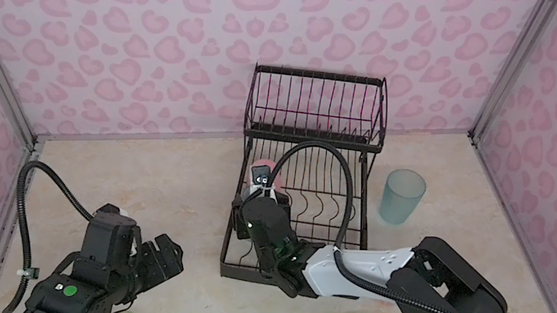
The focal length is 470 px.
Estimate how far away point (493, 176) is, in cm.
120.5
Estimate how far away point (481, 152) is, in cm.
125.7
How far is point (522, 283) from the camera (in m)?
0.971
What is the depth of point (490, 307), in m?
0.534
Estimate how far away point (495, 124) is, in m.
1.208
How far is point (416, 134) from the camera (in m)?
1.238
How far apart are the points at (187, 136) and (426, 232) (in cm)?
62.5
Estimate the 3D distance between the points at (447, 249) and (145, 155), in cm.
80.7
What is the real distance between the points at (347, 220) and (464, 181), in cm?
57.2
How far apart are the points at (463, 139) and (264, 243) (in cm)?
76.0
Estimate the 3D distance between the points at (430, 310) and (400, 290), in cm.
4.3
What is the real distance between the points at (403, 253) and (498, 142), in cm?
80.0
